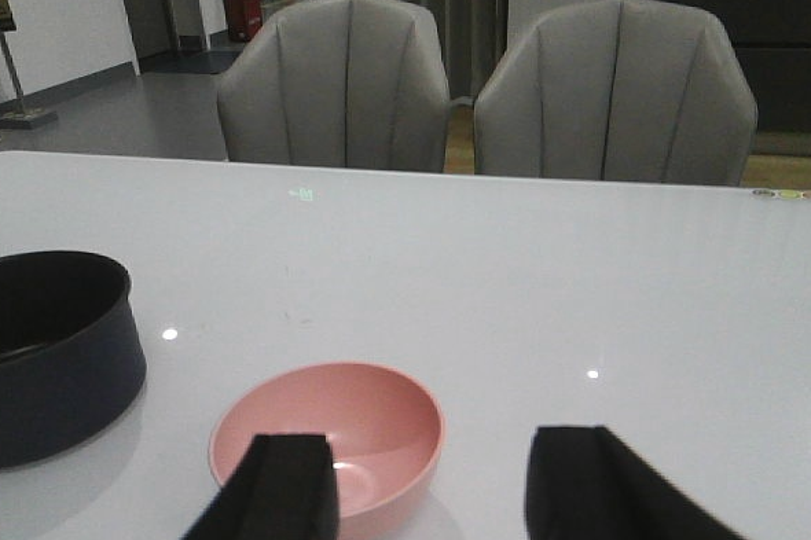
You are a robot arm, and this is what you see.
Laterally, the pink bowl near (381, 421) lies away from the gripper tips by 3 cm left.
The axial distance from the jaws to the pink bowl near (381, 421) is 28 cm.
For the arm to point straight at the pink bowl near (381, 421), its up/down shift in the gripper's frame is 16 cm down.
